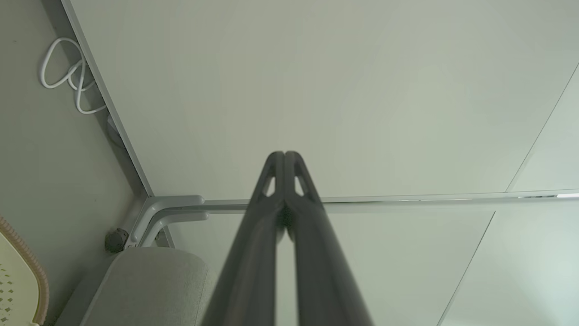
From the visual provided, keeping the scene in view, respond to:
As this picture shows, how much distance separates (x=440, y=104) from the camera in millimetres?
710

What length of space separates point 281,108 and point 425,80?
370 mm

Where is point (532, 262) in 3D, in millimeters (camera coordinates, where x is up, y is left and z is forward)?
(-411, -998, 1119)

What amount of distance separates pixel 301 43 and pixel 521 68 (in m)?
0.548

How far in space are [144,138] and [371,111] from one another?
25.26 inches

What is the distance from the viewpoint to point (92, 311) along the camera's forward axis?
572 mm

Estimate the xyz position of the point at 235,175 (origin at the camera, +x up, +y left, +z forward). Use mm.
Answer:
(-40, 167, 880)

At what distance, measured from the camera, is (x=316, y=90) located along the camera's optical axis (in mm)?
690

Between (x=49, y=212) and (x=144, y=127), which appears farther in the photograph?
(x=144, y=127)

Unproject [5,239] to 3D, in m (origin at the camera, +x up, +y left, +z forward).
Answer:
(-0.109, 0.396, 0.378)

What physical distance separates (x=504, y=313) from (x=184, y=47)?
185.2 cm

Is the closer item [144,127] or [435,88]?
[435,88]

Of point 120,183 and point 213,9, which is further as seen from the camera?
point 120,183

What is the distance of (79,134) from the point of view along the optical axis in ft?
2.316

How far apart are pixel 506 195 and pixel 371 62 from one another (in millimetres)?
677

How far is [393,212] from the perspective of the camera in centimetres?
95.8

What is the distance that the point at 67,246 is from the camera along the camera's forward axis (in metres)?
0.674

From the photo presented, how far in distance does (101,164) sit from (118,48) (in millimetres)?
352

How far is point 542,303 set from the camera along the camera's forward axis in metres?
1.334

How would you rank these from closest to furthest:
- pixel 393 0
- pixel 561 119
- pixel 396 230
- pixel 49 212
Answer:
pixel 393 0 → pixel 49 212 → pixel 561 119 → pixel 396 230

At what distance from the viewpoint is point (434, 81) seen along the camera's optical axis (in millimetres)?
670

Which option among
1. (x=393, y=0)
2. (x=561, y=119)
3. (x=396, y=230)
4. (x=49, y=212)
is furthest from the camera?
(x=396, y=230)

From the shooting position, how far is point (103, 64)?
64.6 centimetres
